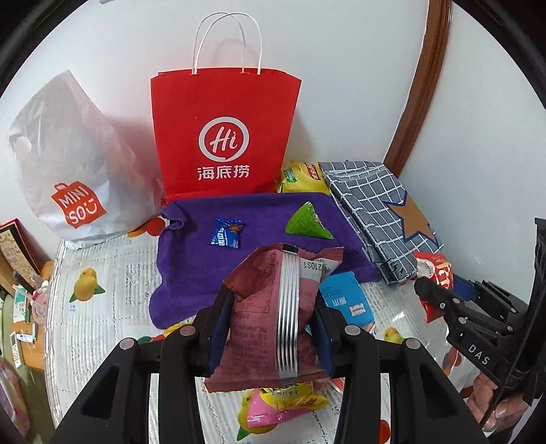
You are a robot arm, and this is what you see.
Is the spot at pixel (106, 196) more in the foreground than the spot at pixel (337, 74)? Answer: yes
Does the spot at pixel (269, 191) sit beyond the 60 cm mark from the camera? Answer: no
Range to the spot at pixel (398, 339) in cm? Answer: 28.4 cm or so.
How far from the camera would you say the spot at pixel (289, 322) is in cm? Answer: Around 8.2 cm.
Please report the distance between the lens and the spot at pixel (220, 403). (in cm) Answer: 20.1 cm or so.
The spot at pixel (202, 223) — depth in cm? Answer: Maybe 38.8 cm.
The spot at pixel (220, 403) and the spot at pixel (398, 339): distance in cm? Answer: About 30.1 cm.
